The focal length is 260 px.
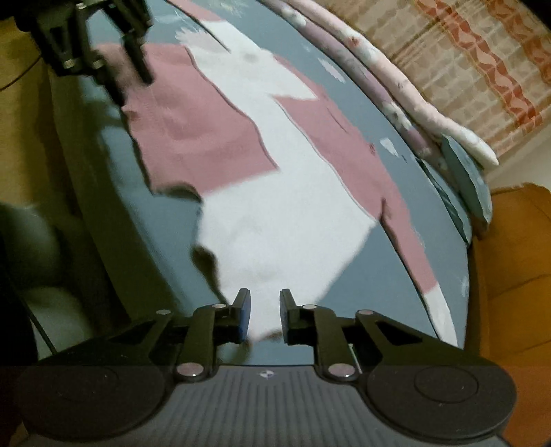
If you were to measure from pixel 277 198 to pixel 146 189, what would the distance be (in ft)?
0.47

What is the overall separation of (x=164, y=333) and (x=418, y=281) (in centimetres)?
44.1

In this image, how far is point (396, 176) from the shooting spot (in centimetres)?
60.0

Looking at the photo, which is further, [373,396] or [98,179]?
[98,179]

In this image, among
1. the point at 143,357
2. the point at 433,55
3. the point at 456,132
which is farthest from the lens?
the point at 433,55

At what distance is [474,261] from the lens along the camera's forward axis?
28.93 inches

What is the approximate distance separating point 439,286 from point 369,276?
0.27 metres

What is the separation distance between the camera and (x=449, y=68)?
4.942 ft

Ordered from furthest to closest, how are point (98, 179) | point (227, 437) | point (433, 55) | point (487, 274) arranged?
point (433, 55) → point (487, 274) → point (98, 179) → point (227, 437)

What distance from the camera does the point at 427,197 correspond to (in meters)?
0.73

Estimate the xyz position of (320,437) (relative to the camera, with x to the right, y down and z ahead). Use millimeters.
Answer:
(9, 36, 36)

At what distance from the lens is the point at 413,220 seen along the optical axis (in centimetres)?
53.2

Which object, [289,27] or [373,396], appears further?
[289,27]

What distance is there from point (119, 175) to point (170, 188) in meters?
0.05

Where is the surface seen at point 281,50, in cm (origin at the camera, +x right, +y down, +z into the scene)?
(3.7, -54.1, 59.7)

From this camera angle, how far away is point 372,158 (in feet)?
1.72

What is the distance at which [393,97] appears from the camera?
92.9cm

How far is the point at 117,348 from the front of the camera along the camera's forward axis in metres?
0.06

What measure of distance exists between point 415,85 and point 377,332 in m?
2.62

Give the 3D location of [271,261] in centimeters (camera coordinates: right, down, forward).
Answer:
(0.3, 2.2, 24.2)

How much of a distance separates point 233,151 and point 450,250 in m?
0.73

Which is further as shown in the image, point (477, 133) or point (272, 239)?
point (477, 133)

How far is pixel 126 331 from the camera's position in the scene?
73mm
